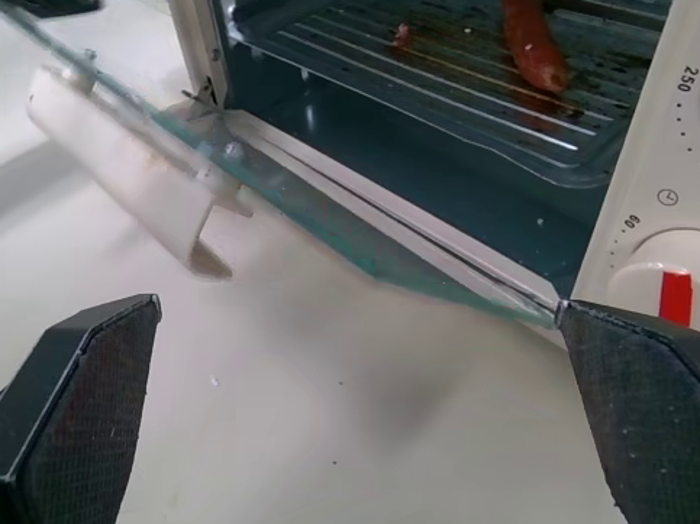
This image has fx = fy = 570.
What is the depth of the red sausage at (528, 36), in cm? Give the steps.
Real span ≈ 2.2 cm
Edge pixels: (507, 45), (549, 29)
Span in pixels = √((549 − 507)² + (45 − 29)²) = 45 px
Depth = focal length × real span / span in pixels = 570 × 2.2 / 45 = 27.9 cm
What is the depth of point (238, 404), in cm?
25.2
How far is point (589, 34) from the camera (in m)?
0.304
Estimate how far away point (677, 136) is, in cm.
14.8
